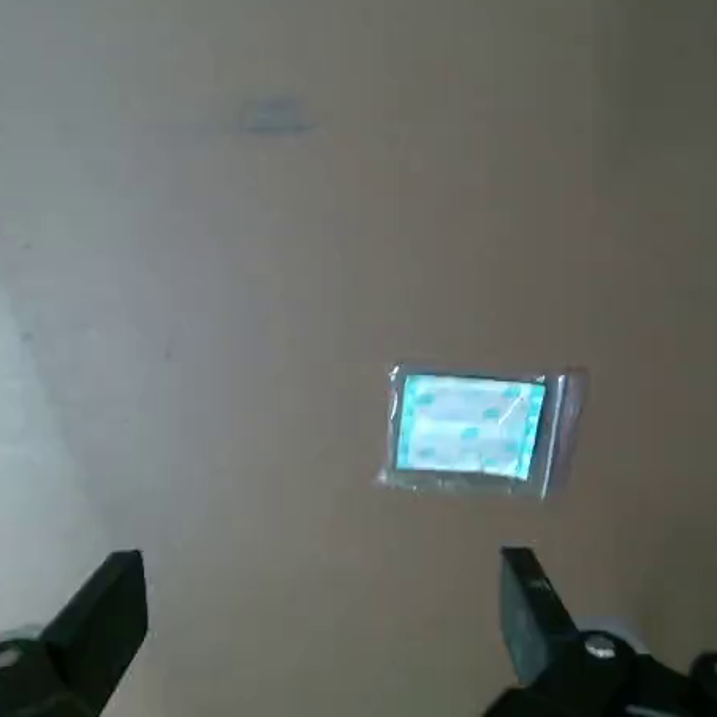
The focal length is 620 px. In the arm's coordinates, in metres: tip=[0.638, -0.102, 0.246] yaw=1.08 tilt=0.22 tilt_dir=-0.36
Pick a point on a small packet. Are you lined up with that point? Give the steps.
Small packet: pixel (462, 431)
Where the gripper would land: (337, 305)
Offset right in the image ~ 0.082 m
Offset up in the image ~ -0.089 m
Image right, in the arm's axes = (cos(yaw), sin(yaw)) = (cos(1.08), sin(1.08)) = (0.471, 0.882)
Image up, in the arm's axes = (-sin(yaw), cos(yaw)) = (-0.882, 0.471)
Move = offset right * image right + offset up * image up = 0.082 * (0.471, 0.882) + (-0.089) * (-0.882, 0.471) = (0.117, 0.030) m
Target = tip + move = (0.638, -0.102) + (0.117, 0.030) = (0.755, -0.072) m
Length of the move = sqrt(0.117**2 + 0.030**2) = 0.121 m
Lined up (within 0.02 m)? 0.121 >= 0.02, so no
